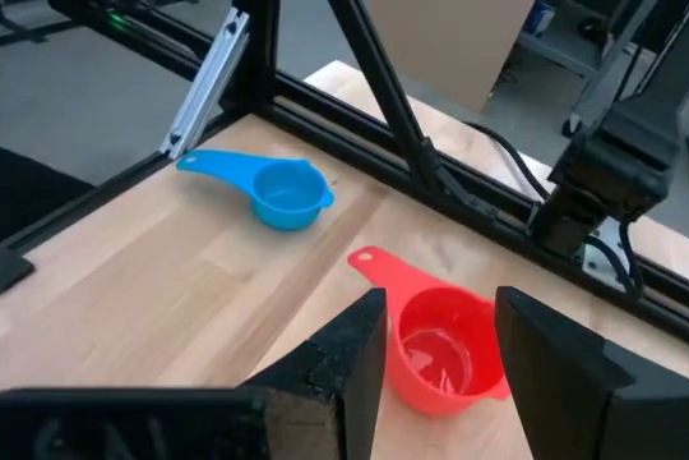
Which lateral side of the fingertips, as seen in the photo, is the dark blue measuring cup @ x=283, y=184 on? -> left
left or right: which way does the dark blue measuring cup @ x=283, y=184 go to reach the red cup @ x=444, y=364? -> right
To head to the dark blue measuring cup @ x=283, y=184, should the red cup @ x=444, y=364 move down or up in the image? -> up
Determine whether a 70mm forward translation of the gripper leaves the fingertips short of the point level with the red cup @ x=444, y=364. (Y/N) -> Y
